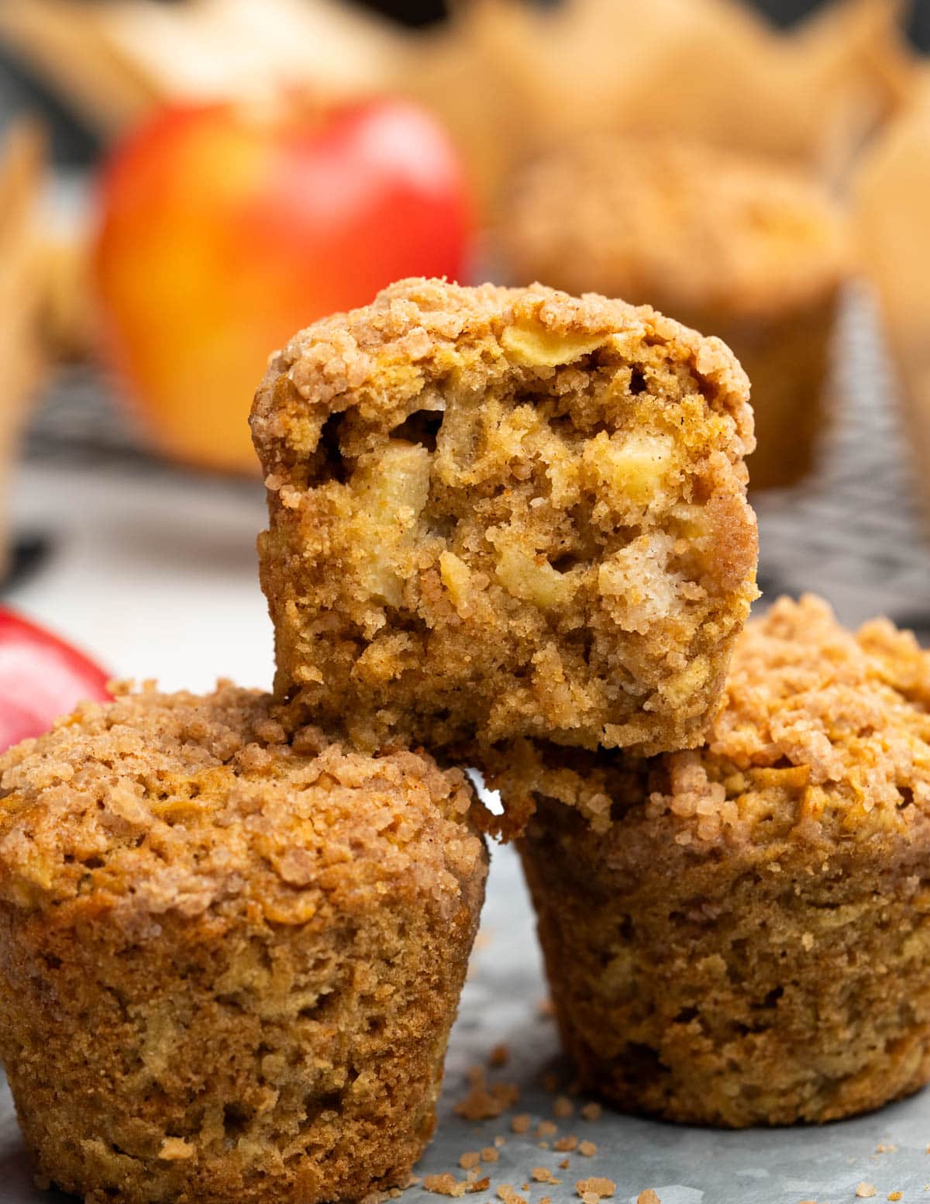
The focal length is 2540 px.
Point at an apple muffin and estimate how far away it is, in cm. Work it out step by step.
Location: (504, 518)
Edge pixels: (266, 474), (753, 565)
Apparent size = √((753 − 266)² + (565 − 474)²) = 495 px
Physical size ≈ 5.8 cm
Distance from the camera = focal length × physical size ÷ apparent size = 2540 × 5.8 ÷ 495 = 29.8 cm
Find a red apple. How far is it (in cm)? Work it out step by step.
Location: (260, 248)
Edge pixels: (115, 360), (429, 118)
Apparent size = √((429 − 115)² + (360 − 118)²) = 396 px
Physical size ≈ 8.3 cm
Distance from the camera = focal length × physical size ÷ apparent size = 2540 × 8.3 ÷ 396 = 53.2 cm
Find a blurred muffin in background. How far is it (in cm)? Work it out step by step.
Location: (697, 263)
Edge pixels: (540, 158), (827, 355)
Apparent size = √((827 − 540)² + (355 − 158)²) = 348 px
Physical size ≈ 7.2 cm
Distance from the camera = focal length × physical size ÷ apparent size = 2540 × 7.2 ÷ 348 = 52.6 cm
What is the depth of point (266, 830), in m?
0.291
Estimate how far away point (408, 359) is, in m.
0.295
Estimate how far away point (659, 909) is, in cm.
31.4
